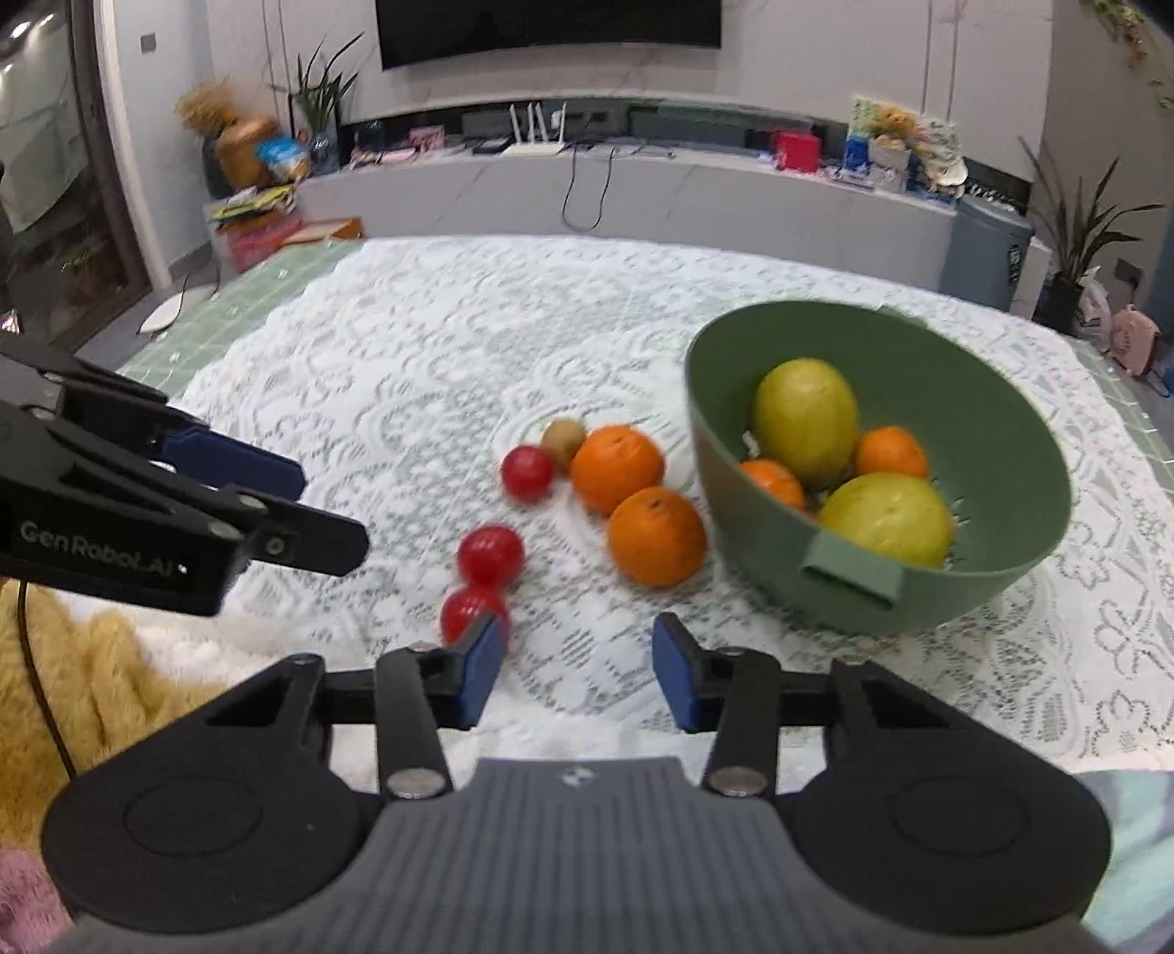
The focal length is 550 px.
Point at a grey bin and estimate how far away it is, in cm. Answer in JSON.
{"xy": [992, 236], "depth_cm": 106.4}
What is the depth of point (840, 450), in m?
0.255
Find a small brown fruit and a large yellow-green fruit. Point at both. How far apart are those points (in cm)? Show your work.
Small brown fruit: pixel (564, 435), depth ~ 29.0 cm
Large yellow-green fruit: pixel (805, 425), depth ~ 25.3 cm
Difference across the image ~ 11.9 cm
Depth difference = 29.0 - 25.3 = 3.7 cm
Distance = sqrt(difference across the image**2 + depth difference**2) = sqrt(11.9**2 + 3.7**2) = 12.5 cm
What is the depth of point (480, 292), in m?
0.486
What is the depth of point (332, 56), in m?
1.497
